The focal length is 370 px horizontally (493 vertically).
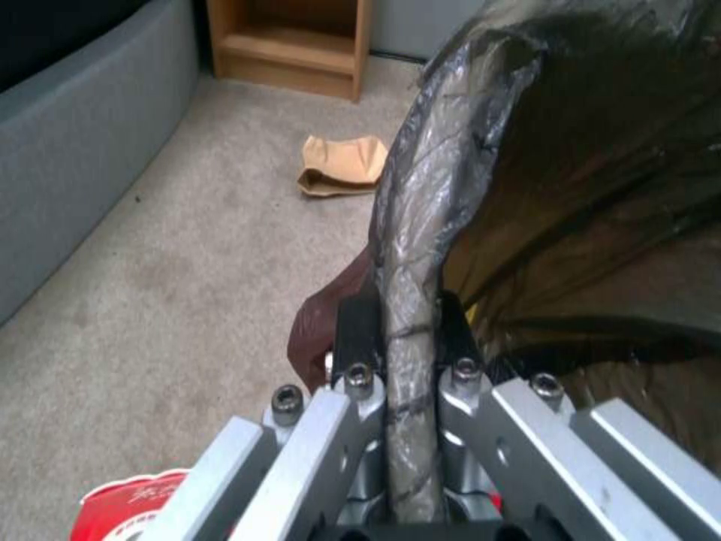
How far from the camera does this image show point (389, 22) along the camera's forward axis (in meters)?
1.212

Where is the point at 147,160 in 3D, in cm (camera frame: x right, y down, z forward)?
(-41.5, -16.8, 71.5)

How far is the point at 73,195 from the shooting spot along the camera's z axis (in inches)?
21.60

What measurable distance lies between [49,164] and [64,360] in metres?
0.206

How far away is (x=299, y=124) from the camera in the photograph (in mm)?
903

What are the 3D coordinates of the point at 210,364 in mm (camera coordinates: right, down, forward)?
(-194, 87, 479)

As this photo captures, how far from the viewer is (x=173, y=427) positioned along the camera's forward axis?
42.5 centimetres

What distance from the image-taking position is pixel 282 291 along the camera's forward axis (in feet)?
1.871

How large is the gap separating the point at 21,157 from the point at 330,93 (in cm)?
71.6

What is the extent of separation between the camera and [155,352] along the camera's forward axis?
0.481m

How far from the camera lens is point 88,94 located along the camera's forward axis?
0.550m

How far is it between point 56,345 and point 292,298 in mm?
304

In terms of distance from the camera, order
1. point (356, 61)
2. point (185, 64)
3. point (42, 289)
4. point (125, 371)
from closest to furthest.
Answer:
point (125, 371) < point (42, 289) < point (185, 64) < point (356, 61)

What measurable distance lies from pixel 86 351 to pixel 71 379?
0.034 metres

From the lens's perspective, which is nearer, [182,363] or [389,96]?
[182,363]

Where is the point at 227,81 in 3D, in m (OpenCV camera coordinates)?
(-0.358, -0.391, 0.988)

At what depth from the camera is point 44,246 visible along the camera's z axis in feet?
1.678

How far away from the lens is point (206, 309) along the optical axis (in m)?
0.532

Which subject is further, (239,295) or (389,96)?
(389,96)

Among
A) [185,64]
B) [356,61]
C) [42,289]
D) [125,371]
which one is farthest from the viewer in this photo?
[356,61]

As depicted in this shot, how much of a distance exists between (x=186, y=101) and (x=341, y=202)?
42.7 cm

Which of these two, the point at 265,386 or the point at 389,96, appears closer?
the point at 265,386

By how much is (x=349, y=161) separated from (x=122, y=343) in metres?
0.460
